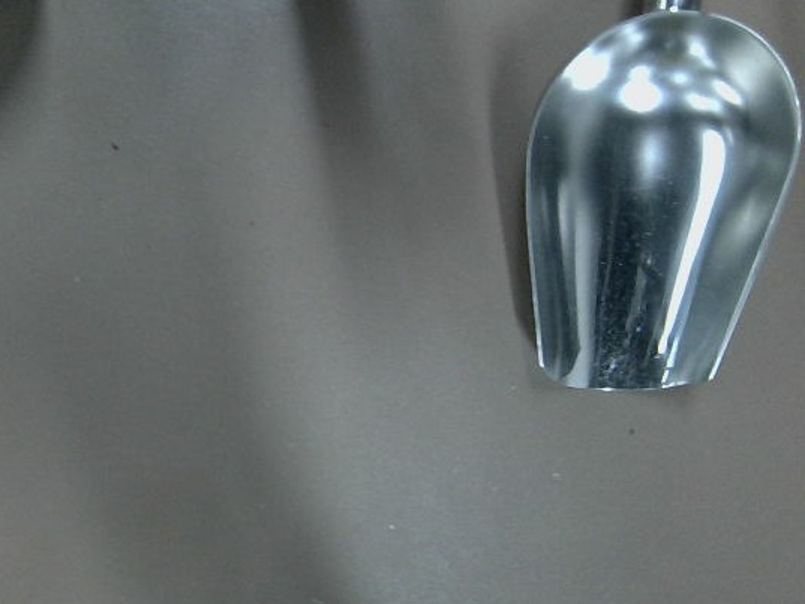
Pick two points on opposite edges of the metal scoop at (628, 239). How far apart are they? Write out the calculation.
Actual span ≈ 15.9 cm
Edges: (574, 386), (713, 15)
Span in pixels = sqrt((713 - 574)^2 + (386 - 15)^2) = 396 px
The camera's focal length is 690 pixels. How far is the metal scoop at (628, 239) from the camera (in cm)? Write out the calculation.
Depth = focal length * actual span / span in pixels = 690 * 15.9 / 396 = 27.7 cm
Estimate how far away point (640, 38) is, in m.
0.274
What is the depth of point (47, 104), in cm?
29.2
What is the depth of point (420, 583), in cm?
31.8
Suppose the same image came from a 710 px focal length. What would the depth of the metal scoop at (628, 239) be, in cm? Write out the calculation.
Depth = focal length * actual span / span in pixels = 710 * 15.9 / 396 = 28.5 cm
